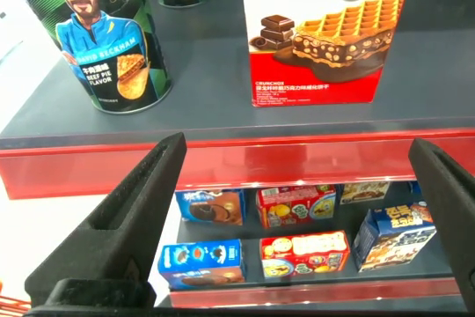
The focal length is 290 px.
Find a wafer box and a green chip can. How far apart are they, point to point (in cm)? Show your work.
Wafer box: pixel (320, 40), depth ≈ 18.2 cm
Green chip can: pixel (101, 30), depth ≈ 18.0 cm
Difference in the image plane ≈ 13.8 cm
Depth difference = 18.2 - 18.0 = 0.2 cm
Distance = √(difference in the image plane² + depth difference²) = √(13.8² + 0.2²) = 13.8 cm
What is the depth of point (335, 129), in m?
0.211
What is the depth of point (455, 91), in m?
0.231
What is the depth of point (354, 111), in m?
0.219
